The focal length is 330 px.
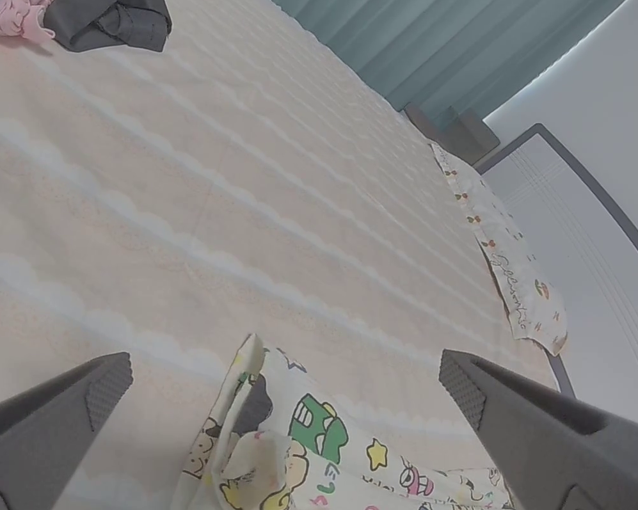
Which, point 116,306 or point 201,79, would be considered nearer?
point 116,306

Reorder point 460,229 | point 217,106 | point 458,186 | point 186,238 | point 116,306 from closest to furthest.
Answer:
point 116,306
point 186,238
point 217,106
point 460,229
point 458,186

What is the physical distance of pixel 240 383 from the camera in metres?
0.196

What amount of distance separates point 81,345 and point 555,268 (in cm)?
135.3

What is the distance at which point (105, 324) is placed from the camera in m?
0.154

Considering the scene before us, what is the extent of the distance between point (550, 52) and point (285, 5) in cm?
137.9

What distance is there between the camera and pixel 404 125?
115.0 cm

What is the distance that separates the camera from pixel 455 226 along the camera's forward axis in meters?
0.829

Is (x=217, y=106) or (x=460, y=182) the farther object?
(x=460, y=182)

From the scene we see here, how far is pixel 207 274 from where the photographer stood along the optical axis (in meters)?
0.220

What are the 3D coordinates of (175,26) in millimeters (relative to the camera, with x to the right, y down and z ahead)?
(-190, -302, 350)

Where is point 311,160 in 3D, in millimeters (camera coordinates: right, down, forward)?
(-9, -124, 424)

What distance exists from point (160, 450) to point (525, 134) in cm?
176.0

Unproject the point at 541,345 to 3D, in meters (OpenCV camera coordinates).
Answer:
(0.684, 0.297, 0.932)

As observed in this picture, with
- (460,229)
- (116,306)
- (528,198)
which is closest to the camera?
(116,306)

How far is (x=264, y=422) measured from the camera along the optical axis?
0.565 feet

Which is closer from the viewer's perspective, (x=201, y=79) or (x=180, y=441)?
(x=180, y=441)

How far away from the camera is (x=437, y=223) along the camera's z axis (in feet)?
2.379

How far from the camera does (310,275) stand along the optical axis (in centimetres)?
30.2

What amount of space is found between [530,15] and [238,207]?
70.08 inches

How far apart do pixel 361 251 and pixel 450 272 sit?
0.291 metres

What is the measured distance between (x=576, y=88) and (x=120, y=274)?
6.183 ft

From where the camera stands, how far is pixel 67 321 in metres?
0.139
